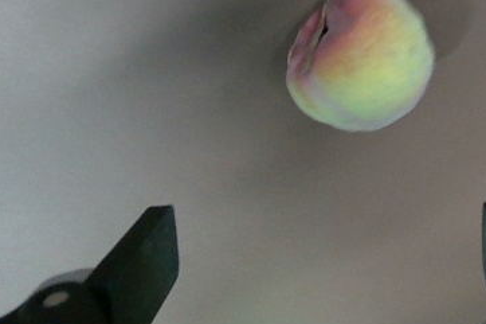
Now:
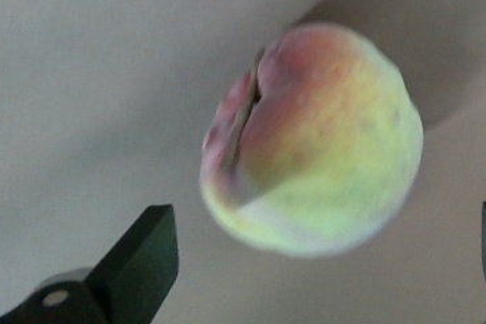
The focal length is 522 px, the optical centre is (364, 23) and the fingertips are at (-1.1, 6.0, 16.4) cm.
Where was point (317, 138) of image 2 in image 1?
[360, 59]
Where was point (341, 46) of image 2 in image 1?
[381, 1]
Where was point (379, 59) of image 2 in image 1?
[407, 10]
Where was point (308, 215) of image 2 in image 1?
[352, 105]
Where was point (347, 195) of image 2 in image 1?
[376, 95]
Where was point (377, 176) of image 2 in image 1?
[396, 85]
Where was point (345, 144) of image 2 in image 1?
[377, 64]
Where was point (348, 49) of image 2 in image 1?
[386, 3]
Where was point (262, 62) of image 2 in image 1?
[329, 6]
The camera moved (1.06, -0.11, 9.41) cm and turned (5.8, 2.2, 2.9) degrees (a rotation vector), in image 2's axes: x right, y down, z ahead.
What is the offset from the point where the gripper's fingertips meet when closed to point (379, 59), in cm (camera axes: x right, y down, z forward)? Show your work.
Match in image 1: (407, 10)
Lens distortion: small
Without the rotation = (407, 10) rotated by (-5.8, -2.2, -2.9) degrees = (388, 61)
Parallax in x = 388 - 379 = 9 px, too small to triangulate
Depth by eye ≈ 18.2 cm
Right of the camera = (x - centre x) * depth / focal length = (379 - 364) * 18.2 / 522 = 0.5 cm
Down from the camera = (y - centre y) * depth / focal length = (59 - 23) * 18.2 / 522 = 1.3 cm
Offset = (right, down, depth) - fingertips = (0.5, 1.3, 18.2) - (-1.1, 6.0, 16.4) = (1.6, -4.7, 1.8) cm
Between the fingers? no
